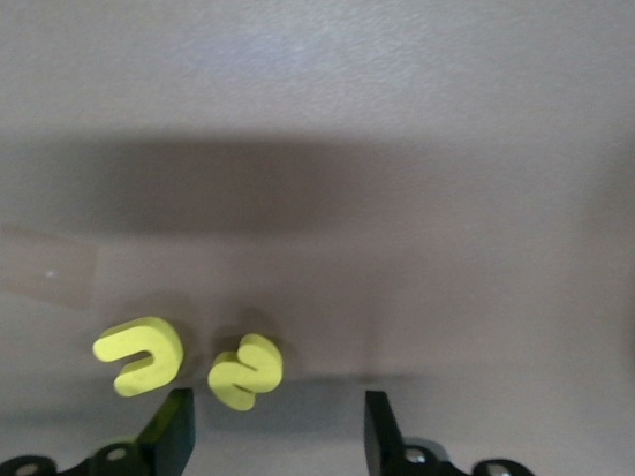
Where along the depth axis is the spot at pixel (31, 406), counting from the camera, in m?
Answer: 0.154 m
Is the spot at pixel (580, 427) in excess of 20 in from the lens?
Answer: No
